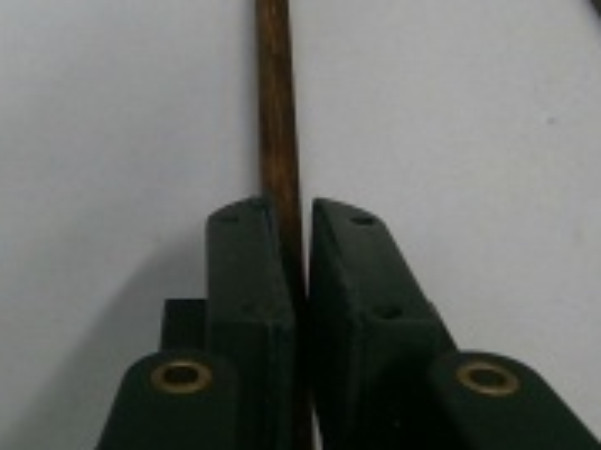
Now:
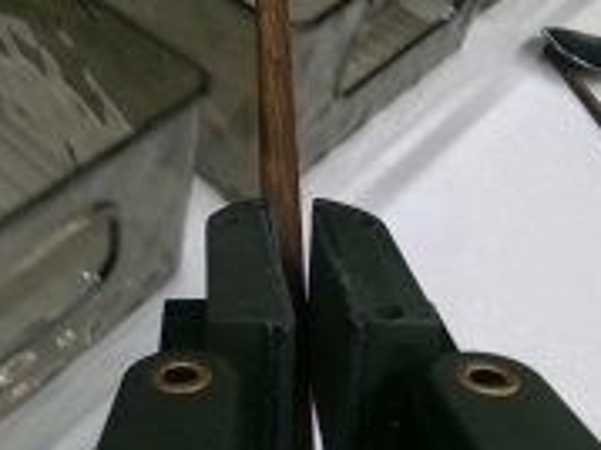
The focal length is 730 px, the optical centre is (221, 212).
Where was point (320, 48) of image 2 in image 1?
out of view
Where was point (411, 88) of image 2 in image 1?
out of view
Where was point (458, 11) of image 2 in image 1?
out of view
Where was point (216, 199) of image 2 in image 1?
out of view
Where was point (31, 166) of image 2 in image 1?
out of view
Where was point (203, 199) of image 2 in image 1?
out of view
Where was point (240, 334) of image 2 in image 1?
on the gripper
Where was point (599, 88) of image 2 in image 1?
out of view
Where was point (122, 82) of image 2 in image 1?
out of view
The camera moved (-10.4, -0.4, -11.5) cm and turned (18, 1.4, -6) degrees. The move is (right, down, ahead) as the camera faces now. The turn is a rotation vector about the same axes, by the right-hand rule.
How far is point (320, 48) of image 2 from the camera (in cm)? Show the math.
Same point in image 1: out of view, so can't triangulate
Depth ≈ 20.7 cm
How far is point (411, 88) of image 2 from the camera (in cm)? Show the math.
Same point in image 1: out of view, so can't triangulate
Depth ≈ 30.1 cm
